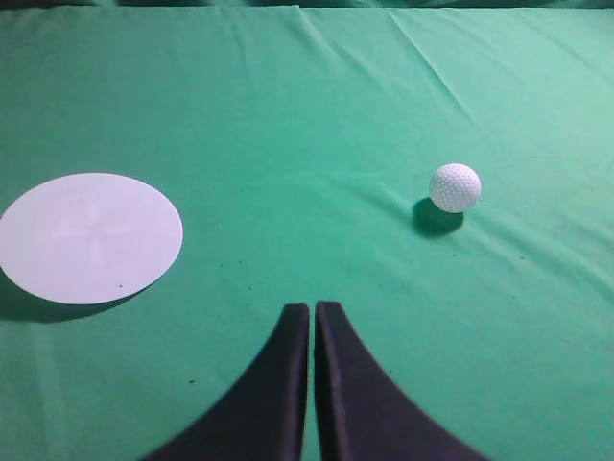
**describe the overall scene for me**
A mostly empty green surface holds a flat, pale round plate on the left and a small white dimpled ball on the right. The dark, blurry gripper fingers point in from the bottom of the frame and aren't holding anything visible.

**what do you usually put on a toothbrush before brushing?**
Toothpaste

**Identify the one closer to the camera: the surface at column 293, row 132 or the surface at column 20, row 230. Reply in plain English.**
The surface at column 20, row 230, by the look of it.

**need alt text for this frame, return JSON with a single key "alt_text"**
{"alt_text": "A pale round plate and a white dimpled ball on a green surface, with dark gripper fingers at the bottom edge"}

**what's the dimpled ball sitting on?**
The ball is sitting on the green surface.

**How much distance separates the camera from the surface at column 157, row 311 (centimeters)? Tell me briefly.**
Somewhere near 30.0 centimetres.

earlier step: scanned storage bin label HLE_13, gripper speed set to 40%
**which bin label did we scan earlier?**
HLE_13

